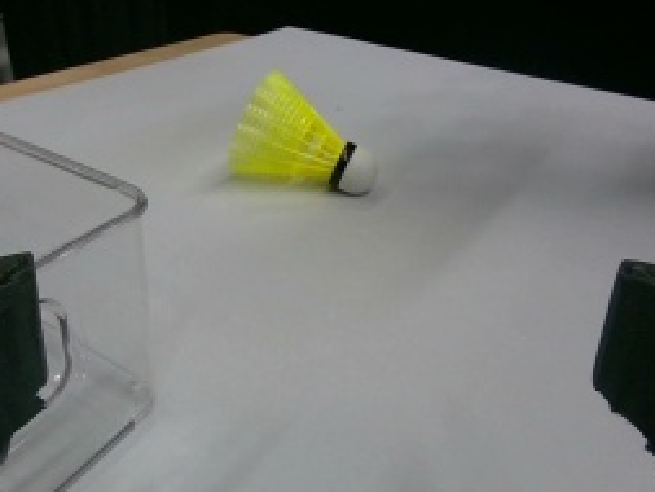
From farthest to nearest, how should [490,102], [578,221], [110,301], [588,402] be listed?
[490,102] > [578,221] > [588,402] > [110,301]

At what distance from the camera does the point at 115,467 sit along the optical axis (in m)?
0.165

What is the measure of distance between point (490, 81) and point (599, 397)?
419mm

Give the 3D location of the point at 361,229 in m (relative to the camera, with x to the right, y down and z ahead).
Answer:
(0.017, -0.009, 0.305)

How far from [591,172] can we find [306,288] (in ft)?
0.825

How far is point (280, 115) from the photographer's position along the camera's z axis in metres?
0.313

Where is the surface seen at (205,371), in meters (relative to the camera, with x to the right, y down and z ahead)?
(-0.045, 0.046, 0.203)

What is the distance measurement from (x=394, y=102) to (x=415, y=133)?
70 millimetres

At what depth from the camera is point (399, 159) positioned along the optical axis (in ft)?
1.276

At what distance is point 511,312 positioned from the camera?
0.845ft

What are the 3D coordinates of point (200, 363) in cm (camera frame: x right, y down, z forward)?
(-4.8, 4.4, 20.6)

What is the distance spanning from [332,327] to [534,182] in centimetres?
20.8

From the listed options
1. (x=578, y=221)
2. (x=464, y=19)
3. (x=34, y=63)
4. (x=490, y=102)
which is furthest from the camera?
(x=34, y=63)

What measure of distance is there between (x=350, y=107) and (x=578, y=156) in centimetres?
17.4

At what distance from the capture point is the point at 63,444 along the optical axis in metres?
0.148

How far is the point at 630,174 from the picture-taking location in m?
0.409

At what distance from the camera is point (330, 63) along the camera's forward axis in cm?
57.7

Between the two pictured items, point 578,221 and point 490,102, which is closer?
point 578,221

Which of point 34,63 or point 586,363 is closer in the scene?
point 586,363

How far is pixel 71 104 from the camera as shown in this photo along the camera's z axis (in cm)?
41.5

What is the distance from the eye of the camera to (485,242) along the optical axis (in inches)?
12.12

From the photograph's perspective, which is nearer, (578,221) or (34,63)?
(578,221)

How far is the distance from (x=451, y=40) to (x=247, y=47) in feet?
1.132
